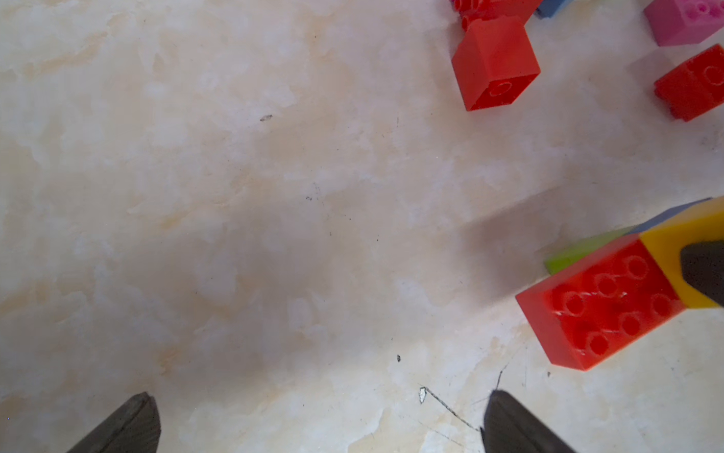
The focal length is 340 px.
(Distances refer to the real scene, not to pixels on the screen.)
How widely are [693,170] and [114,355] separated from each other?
0.370 meters

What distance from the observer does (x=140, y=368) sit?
17.2cm

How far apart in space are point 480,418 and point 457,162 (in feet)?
0.455

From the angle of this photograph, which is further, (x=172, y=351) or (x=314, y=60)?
(x=314, y=60)

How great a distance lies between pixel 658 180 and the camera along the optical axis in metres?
0.248

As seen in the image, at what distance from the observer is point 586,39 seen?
0.268 meters

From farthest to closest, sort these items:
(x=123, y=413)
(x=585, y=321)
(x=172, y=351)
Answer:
1. (x=172, y=351)
2. (x=585, y=321)
3. (x=123, y=413)

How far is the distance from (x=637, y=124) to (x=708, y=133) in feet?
0.158

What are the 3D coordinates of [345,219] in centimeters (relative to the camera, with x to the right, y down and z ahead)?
(-1.1, -0.4, 20.9)

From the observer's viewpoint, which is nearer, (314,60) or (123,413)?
(123,413)

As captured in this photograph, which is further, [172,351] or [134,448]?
[172,351]

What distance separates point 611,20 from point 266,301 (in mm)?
307

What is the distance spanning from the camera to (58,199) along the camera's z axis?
182mm

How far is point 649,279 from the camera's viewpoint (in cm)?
16.0

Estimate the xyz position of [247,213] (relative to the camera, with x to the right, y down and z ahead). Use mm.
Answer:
(-70, -8, 200)

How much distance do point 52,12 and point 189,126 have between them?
5.12 inches

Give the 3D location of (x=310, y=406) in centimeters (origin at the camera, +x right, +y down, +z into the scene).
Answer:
(-2.9, 9.0, 18.3)

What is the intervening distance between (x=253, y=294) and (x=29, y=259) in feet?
0.431

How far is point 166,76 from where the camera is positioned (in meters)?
0.211

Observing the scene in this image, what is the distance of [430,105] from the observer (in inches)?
9.30

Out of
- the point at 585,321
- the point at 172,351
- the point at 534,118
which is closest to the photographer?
the point at 585,321

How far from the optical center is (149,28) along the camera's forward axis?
0.217 meters

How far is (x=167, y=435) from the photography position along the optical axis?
0.549ft
